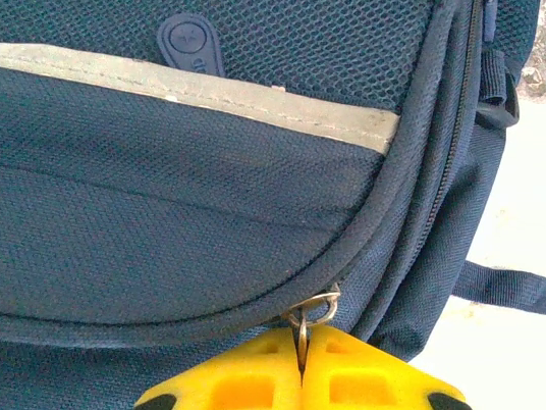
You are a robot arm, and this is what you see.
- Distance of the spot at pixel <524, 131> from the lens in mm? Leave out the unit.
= 273
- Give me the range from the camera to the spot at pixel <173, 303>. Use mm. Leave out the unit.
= 89
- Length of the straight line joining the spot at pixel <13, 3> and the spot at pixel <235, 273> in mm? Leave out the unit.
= 88
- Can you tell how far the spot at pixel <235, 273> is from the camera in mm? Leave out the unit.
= 91
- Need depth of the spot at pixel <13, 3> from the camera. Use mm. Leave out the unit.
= 103
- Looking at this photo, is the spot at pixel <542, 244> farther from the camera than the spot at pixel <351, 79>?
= Yes.
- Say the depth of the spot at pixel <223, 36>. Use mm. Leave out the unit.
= 105
